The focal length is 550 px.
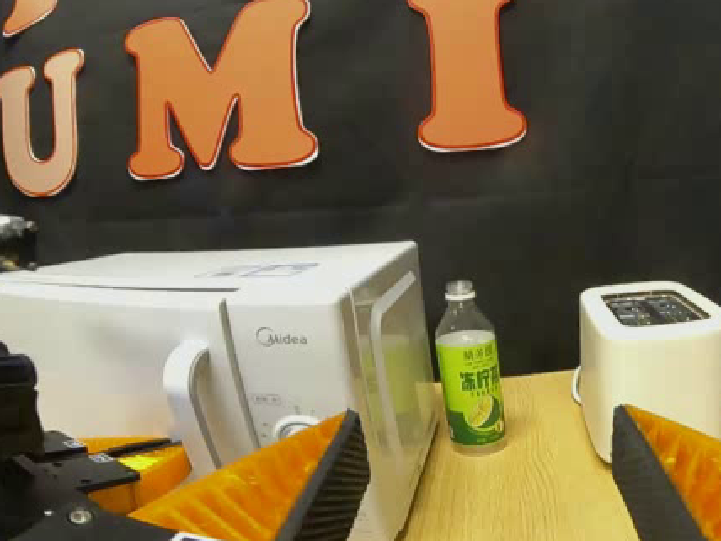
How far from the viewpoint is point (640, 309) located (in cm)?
45.4

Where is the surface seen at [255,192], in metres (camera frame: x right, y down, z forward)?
(-0.166, -0.130, 0.818)

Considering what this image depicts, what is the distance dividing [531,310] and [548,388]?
13.7 cm

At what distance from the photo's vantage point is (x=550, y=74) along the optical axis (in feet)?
2.214

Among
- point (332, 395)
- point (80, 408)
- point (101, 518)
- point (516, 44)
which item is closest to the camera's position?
point (101, 518)

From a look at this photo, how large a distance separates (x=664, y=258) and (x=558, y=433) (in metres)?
0.348

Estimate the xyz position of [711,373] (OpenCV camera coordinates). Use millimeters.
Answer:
(275, 109, 364)

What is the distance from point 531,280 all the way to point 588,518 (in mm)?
436

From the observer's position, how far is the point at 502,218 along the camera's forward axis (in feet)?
2.410

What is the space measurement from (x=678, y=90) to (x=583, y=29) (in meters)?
0.175

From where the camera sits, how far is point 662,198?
67.0 centimetres

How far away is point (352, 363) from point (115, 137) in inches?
29.76

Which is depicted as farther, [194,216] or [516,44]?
[194,216]

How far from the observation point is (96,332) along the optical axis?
1.295 feet

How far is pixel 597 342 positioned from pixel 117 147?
0.836 meters

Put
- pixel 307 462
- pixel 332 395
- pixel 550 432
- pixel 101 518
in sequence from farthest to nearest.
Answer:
pixel 550 432 > pixel 332 395 > pixel 307 462 > pixel 101 518

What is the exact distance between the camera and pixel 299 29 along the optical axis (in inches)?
29.41

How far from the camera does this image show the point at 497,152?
0.716 meters

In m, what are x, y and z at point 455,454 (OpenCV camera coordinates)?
(0.092, 0.229, 0.549)

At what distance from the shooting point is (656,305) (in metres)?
0.450

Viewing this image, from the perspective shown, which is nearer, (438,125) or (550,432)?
(550,432)

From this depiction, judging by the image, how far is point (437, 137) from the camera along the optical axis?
0.732m

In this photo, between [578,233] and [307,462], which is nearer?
[307,462]
